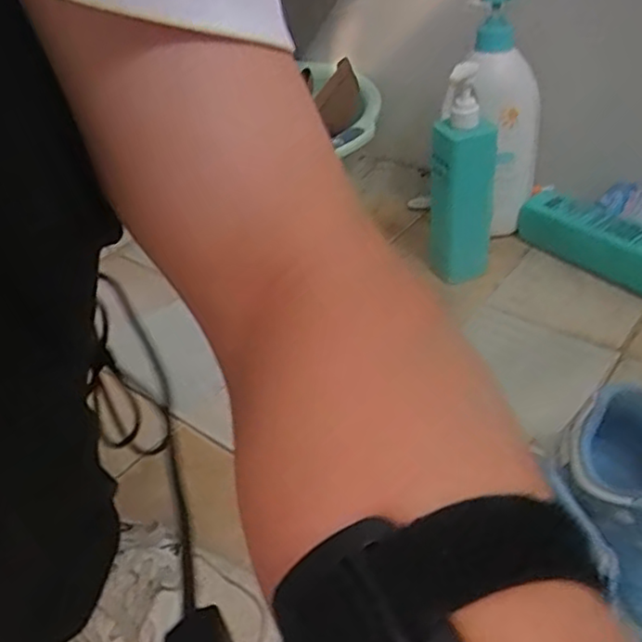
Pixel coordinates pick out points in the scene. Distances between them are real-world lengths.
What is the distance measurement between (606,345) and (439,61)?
404mm

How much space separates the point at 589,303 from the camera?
0.719 m

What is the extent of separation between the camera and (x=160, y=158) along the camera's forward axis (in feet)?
0.568

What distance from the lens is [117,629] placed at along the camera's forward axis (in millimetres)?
391

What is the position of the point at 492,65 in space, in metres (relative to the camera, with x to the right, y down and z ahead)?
(0.216, -0.322, 0.815)

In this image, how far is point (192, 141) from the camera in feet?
0.553

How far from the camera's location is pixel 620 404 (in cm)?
45.0

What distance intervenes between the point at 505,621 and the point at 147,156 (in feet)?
0.457

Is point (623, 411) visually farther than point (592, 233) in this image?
No

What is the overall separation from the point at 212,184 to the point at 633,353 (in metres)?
0.590

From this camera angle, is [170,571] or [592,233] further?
[592,233]

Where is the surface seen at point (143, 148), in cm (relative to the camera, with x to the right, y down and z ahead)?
(-4.8, -4.6, 17.3)

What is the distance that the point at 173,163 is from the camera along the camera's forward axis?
173 millimetres

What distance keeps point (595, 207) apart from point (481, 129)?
0.615ft

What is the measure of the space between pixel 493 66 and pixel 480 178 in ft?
0.726

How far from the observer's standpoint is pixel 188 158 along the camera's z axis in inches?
6.74

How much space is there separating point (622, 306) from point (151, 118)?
0.653 metres

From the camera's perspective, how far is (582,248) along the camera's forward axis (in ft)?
2.516

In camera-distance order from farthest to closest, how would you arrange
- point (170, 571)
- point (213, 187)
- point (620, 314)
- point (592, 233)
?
point (592, 233)
point (620, 314)
point (170, 571)
point (213, 187)

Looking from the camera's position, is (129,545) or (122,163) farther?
(129,545)

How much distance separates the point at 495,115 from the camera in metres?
0.766

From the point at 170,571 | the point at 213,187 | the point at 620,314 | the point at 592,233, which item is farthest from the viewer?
the point at 592,233

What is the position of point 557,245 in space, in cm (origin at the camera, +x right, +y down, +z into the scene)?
(29.3, -9.4, 80.2)
